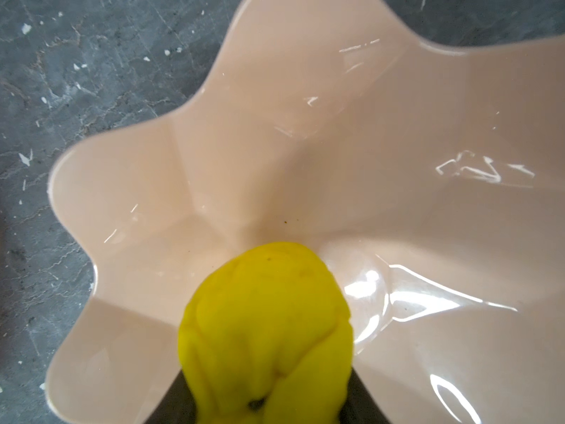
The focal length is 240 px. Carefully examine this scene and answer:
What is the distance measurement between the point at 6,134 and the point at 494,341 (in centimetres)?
31.4

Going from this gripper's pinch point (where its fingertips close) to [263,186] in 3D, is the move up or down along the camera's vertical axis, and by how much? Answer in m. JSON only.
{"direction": "up", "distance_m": 0.063}

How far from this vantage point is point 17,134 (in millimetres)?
154

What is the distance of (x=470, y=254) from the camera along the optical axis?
0.393ft

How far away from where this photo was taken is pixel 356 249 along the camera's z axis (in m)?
0.138

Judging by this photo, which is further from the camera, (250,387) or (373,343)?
(373,343)

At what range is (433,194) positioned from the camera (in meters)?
0.122

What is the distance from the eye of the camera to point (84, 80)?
0.143m

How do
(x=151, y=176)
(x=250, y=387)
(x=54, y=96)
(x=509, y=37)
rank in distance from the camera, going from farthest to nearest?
1. (x=54, y=96)
2. (x=509, y=37)
3. (x=151, y=176)
4. (x=250, y=387)

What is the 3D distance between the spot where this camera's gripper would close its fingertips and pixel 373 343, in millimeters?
82

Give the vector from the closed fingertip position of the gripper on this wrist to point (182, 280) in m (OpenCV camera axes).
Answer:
(-0.053, -0.016, 0.034)

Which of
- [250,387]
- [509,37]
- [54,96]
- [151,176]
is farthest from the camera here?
[54,96]

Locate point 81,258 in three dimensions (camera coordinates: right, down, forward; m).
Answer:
(-0.147, 0.031, 0.167)

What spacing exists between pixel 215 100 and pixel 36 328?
0.236 metres

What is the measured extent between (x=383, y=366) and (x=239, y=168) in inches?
3.70

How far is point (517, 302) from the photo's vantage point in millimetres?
114

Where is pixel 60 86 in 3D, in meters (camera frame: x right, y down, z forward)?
(-0.141, -0.075, 0.145)

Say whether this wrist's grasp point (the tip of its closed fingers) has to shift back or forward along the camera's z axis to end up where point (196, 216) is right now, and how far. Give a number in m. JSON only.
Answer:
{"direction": "forward", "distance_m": 0.029}

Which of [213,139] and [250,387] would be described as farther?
[213,139]

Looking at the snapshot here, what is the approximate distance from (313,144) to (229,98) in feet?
0.144

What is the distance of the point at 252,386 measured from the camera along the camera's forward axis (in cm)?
6.9

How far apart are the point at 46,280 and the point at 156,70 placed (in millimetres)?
169

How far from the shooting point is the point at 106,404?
0.060m

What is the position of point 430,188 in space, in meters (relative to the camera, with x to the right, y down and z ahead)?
(0.073, -0.011, 0.121)

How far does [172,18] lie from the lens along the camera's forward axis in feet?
0.432
